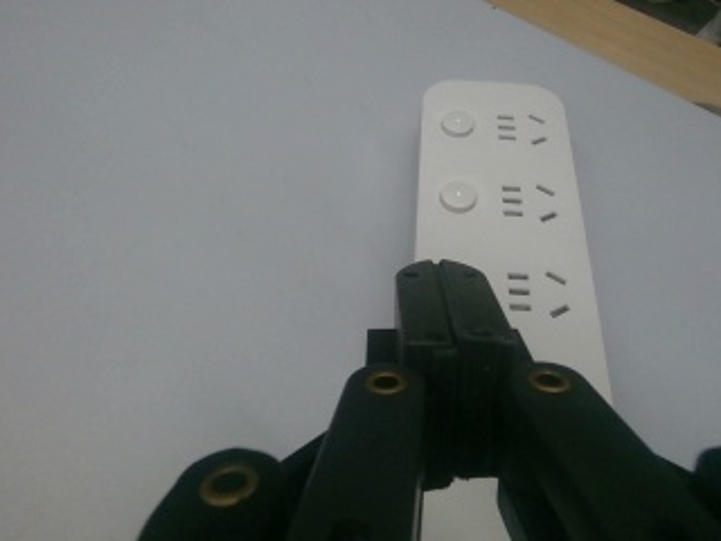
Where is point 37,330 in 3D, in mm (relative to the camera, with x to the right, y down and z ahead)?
(-131, 24, 203)

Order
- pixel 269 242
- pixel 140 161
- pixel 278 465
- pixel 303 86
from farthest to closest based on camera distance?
pixel 303 86
pixel 140 161
pixel 269 242
pixel 278 465

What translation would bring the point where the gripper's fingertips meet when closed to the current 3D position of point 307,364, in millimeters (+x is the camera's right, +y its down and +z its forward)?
(-34, 28, 82)

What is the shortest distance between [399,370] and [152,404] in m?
0.144

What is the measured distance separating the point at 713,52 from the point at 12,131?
1.360ft

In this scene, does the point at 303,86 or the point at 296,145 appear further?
the point at 303,86

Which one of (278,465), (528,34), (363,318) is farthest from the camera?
(528,34)

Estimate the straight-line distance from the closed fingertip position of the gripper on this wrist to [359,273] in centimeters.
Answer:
10.3

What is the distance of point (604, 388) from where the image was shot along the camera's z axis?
0.152 meters

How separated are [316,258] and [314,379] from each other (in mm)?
56

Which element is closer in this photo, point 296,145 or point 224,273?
point 224,273

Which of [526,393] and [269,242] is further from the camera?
[269,242]

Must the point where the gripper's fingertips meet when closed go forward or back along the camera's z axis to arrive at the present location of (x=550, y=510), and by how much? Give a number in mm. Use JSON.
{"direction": "back", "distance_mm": 51}

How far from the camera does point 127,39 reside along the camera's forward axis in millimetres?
301

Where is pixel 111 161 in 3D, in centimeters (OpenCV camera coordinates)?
(-12.4, -5.5, 25.0)

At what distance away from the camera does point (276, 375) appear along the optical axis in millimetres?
191

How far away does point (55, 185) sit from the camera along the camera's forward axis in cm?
24.2

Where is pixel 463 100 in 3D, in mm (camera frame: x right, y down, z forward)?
(47, -78, 221)

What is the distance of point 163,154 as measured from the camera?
252 millimetres

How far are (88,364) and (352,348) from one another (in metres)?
0.104

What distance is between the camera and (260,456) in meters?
0.062

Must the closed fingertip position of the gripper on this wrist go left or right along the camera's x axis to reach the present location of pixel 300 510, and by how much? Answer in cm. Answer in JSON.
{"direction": "left", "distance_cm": 2.0}

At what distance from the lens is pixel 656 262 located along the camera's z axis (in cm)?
21.3

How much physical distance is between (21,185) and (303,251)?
5.67 inches

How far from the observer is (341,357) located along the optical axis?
19.4 centimetres

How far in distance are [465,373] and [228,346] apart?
14.1cm

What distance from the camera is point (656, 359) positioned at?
0.190 metres
